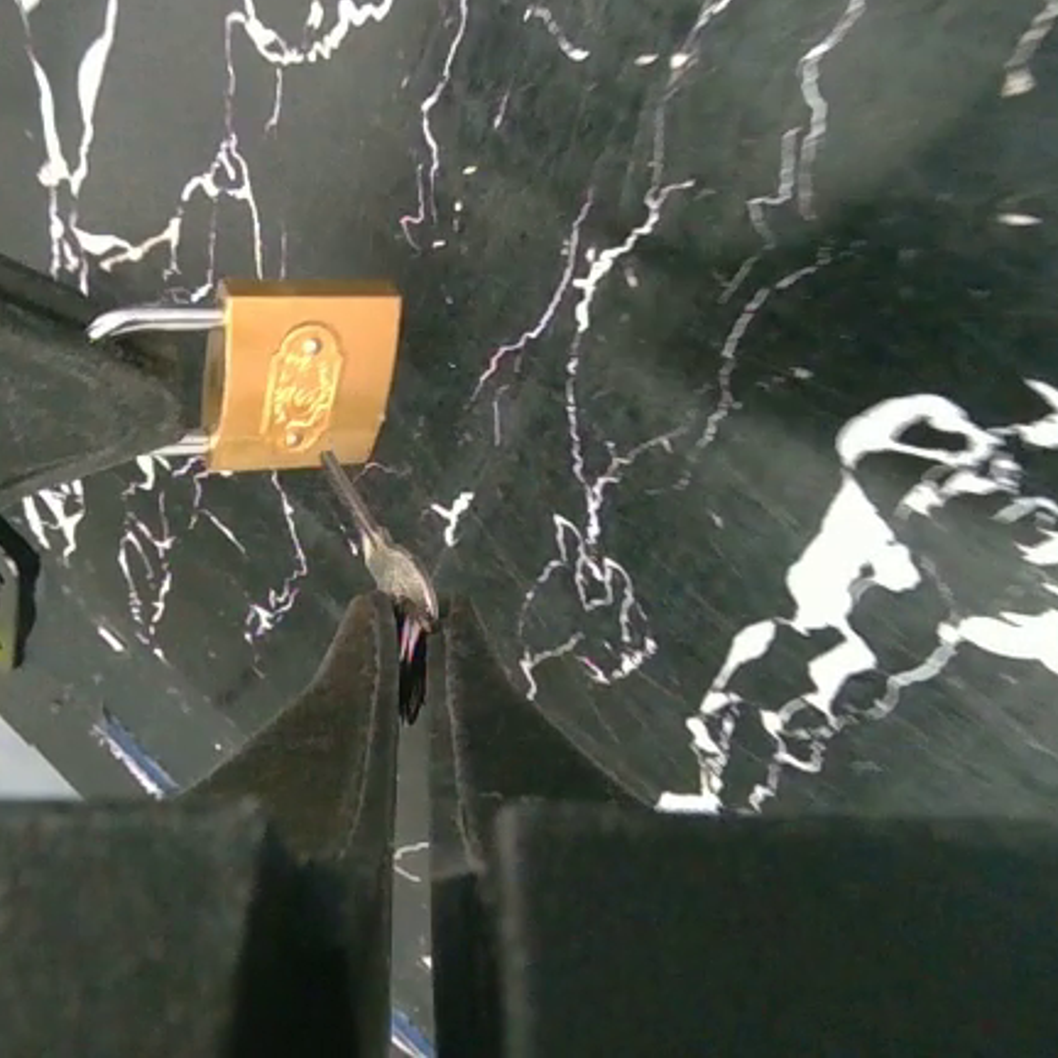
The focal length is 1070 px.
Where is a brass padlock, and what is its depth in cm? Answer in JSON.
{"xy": [302, 348], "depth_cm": 18.3}
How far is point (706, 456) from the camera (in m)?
0.19
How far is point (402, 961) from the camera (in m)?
0.07
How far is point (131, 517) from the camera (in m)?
0.32
